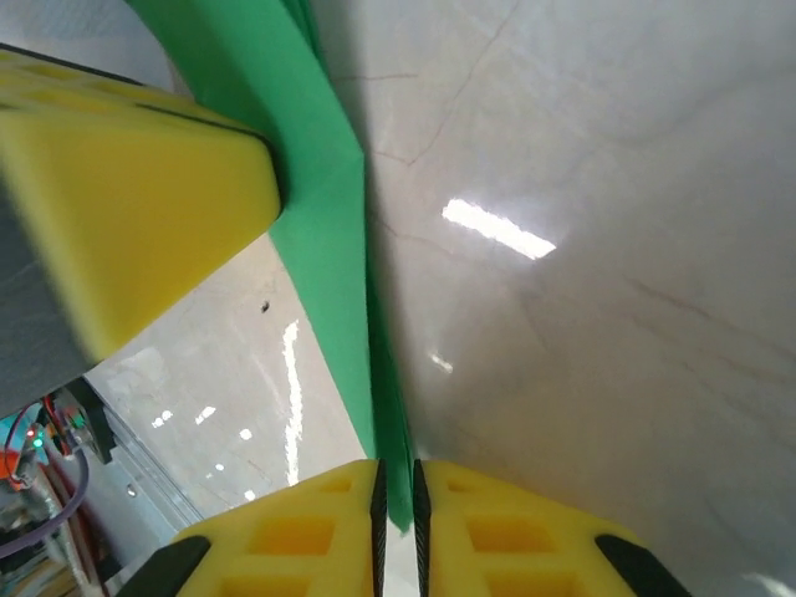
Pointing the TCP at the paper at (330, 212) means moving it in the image up.
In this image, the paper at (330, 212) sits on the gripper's left.
